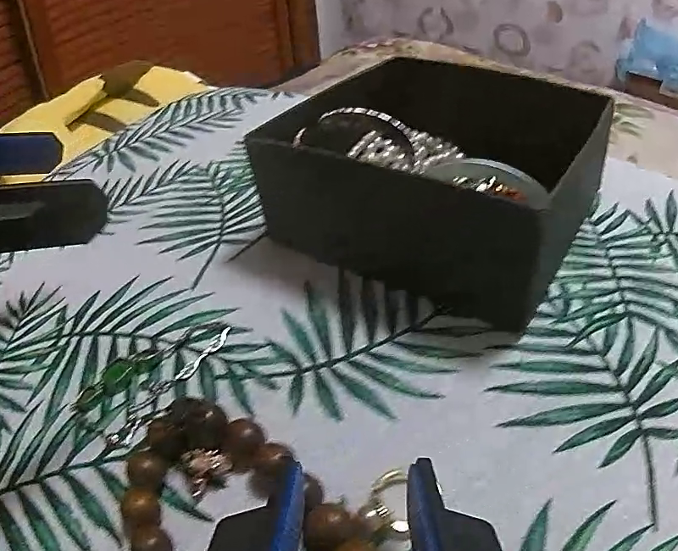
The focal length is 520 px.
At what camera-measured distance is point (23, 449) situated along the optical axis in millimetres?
170

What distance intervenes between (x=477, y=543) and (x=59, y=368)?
189 mm

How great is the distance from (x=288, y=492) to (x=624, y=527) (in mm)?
103

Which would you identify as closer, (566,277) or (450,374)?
(450,374)

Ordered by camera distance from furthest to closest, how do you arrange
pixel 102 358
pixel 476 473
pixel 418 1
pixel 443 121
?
pixel 418 1 → pixel 443 121 → pixel 102 358 → pixel 476 473

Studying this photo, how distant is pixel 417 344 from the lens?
0.190 metres

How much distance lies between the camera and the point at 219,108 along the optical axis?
0.410 m

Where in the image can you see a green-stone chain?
[130, 381]

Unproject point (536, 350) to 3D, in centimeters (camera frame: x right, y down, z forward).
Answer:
(7.3, 2.6, 18.2)

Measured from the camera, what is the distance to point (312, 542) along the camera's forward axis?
128mm

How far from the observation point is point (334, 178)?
0.196 m

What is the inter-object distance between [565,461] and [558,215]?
0.083m

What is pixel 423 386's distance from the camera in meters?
0.175

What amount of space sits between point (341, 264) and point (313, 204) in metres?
0.030

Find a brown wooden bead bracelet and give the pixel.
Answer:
[240,504]

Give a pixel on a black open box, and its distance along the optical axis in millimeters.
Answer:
(426, 182), 171 millimeters

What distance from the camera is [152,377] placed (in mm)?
192

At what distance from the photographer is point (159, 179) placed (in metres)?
0.324

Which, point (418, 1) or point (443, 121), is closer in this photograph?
point (443, 121)

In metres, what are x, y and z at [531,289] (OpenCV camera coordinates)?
(0.066, 0.004, 0.172)
